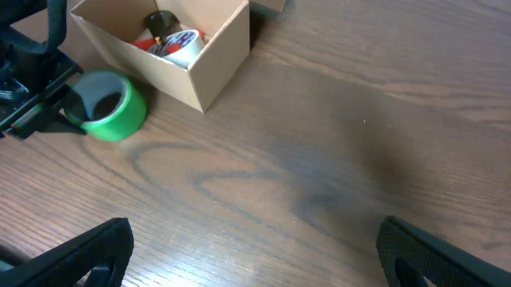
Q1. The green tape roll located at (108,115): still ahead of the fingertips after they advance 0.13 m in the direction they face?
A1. yes

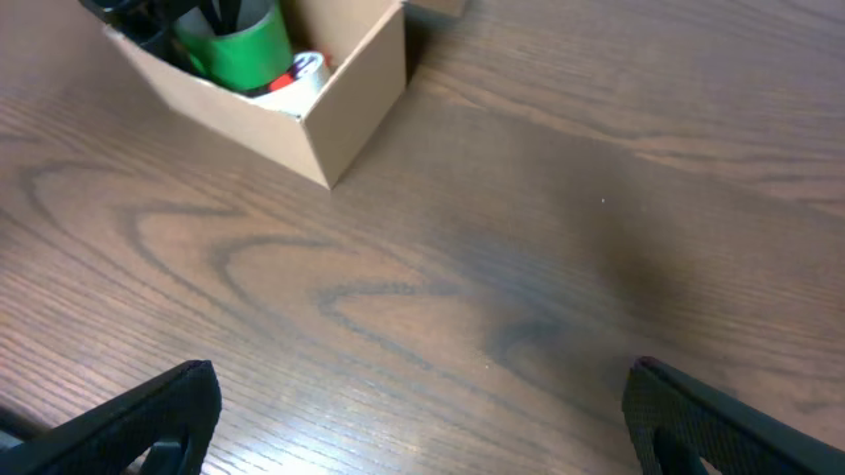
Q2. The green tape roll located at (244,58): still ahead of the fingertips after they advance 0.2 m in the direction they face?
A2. yes

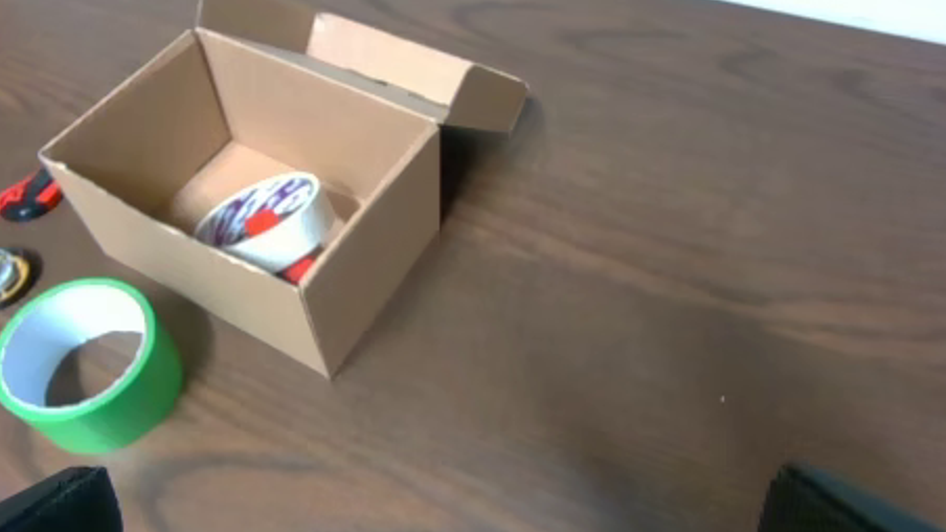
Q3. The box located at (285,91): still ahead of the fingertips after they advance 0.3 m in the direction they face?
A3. yes

